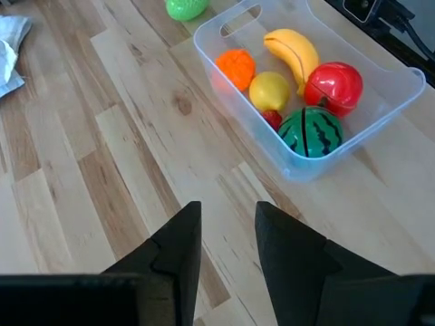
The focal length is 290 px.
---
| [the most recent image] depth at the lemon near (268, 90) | 326 mm |
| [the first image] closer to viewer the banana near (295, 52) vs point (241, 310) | Point (241, 310) |
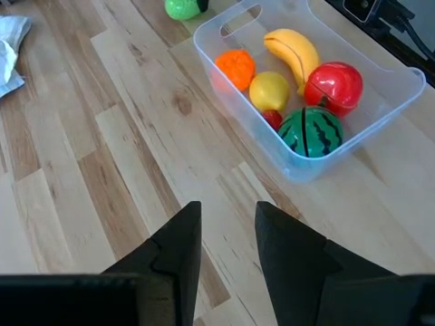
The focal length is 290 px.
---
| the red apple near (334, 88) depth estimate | 302 mm |
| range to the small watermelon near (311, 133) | 281 mm |
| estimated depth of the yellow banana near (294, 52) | 334 mm |
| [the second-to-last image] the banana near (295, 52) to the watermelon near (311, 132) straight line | 109 mm |
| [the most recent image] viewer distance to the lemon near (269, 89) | 316 mm |
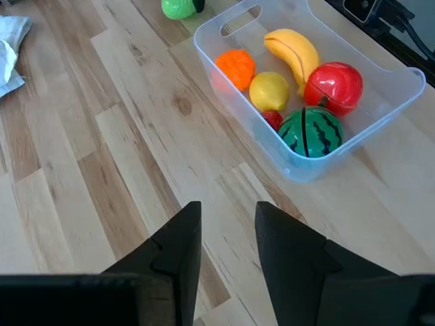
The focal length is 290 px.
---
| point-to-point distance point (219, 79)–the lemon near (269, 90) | 57 mm |
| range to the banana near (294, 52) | 334 mm |
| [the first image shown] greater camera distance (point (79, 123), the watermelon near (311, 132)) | Point (79, 123) |
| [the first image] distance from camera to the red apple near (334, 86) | 302 mm |
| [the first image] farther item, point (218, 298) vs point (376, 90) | Point (376, 90) |
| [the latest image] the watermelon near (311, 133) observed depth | 280 mm |
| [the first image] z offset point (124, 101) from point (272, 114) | 61 mm |
